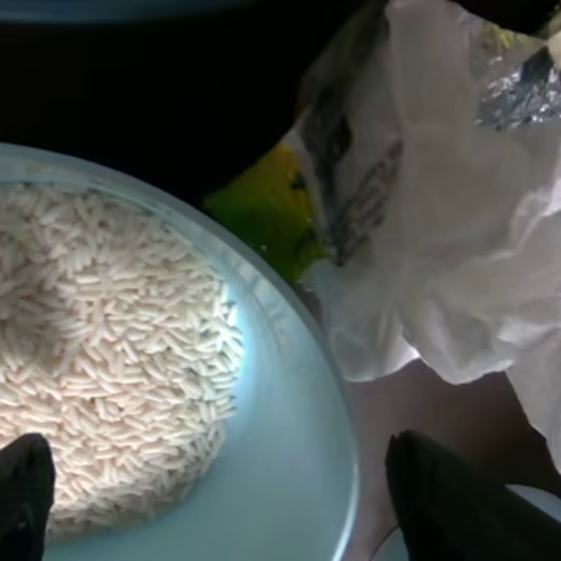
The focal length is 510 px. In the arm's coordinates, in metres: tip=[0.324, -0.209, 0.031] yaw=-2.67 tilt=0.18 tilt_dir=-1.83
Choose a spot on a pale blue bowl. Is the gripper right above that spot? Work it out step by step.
Pale blue bowl: at (268, 511)
Going straight down, the gripper lands at: (204, 385)
Offset right in the picture ≈ 0.012 m
Offset up in the picture ≈ -0.020 m
Picture right, in the arm's axes = (cos(yaw), sin(yaw)) = (cos(-2.67), sin(-2.67)) = (-0.891, -0.454)
Picture up, in the arm's axes = (-sin(yaw), cos(yaw)) = (0.454, -0.891)
Move = offset right × picture right + offset up × picture up = 0.012 × (-0.891, -0.454) + (-0.020) × (0.454, -0.891) = (-0.020, 0.012) m
New position = tip + move = (0.324, -0.209) + (-0.020, 0.012) = (0.304, -0.197) m
Distance to move = √((-0.020)² + 0.012²) = 0.023 m
Lined up (within 0.02 m)? 0.023 ≥ 0.02, so no
